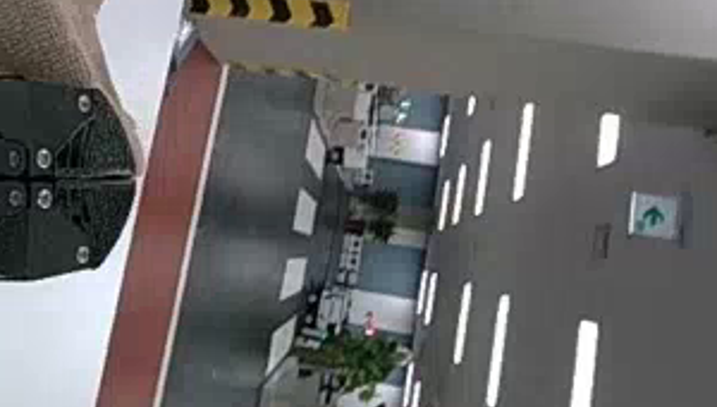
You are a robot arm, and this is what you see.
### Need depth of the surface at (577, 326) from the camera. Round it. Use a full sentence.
The surface at (577, 326) is at a depth of 14 ft.

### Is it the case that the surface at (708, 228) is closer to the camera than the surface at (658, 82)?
Nope

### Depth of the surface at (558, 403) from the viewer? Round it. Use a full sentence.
From where the picture was taken, the surface at (558, 403) is about 14 ft away.

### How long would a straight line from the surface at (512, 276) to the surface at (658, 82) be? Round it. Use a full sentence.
The surface at (658, 82) lies at a distance from the surface at (512, 276) of about 14 ft.

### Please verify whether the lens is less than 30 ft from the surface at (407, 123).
Nope

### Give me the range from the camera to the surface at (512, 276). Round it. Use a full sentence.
The camera is separated from the surface at (512, 276) by 21 ft.

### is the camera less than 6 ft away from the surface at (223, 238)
Nope

